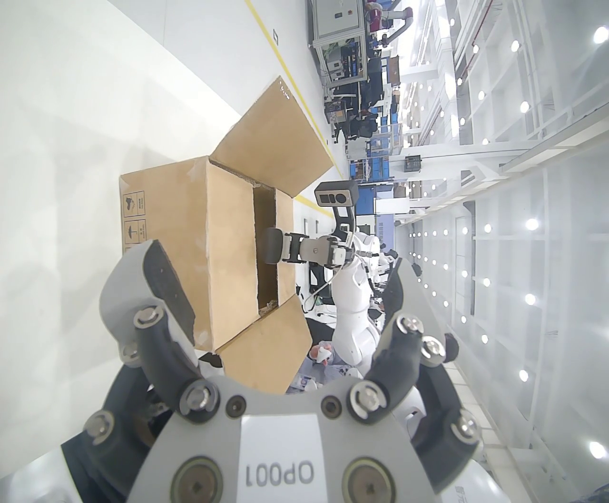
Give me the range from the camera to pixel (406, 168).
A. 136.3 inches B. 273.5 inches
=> B. 273.5 inches
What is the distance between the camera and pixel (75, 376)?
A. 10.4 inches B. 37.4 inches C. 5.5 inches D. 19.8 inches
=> A. 10.4 inches
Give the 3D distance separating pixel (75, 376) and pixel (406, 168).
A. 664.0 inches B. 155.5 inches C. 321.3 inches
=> C. 321.3 inches
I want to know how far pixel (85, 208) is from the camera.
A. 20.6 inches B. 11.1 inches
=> B. 11.1 inches
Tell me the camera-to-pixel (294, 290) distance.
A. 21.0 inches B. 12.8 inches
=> A. 21.0 inches
